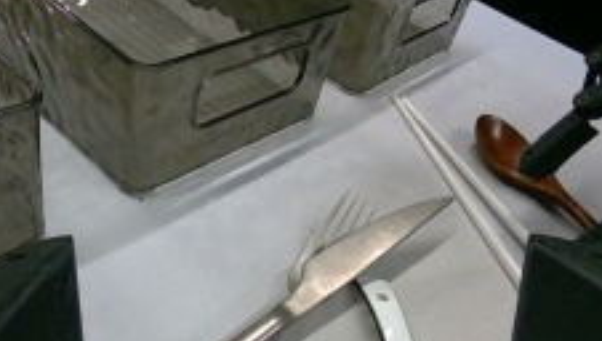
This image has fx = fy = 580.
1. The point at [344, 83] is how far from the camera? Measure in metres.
0.424 m
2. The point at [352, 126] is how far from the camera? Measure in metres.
0.391 m
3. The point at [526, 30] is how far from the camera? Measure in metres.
0.583 m
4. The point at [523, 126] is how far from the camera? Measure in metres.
0.444 m
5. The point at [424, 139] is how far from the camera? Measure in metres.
0.399 m
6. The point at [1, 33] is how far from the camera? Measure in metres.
0.303 m
